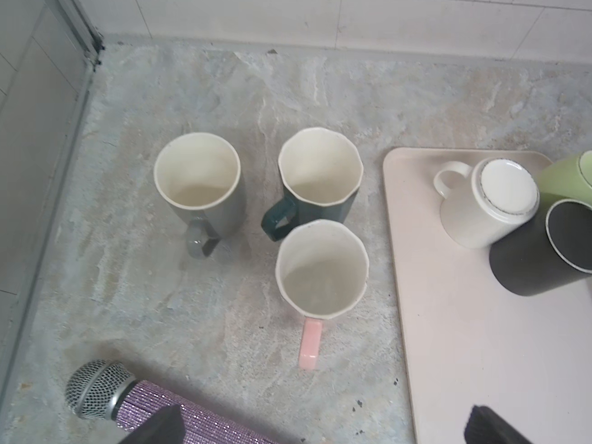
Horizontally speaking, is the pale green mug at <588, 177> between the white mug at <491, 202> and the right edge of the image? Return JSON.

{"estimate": "yes"}

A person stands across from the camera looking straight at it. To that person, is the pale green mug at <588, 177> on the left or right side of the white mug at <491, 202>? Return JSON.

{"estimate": "left"}

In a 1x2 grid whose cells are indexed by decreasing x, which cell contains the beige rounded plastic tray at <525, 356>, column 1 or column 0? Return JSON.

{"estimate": "column 0"}

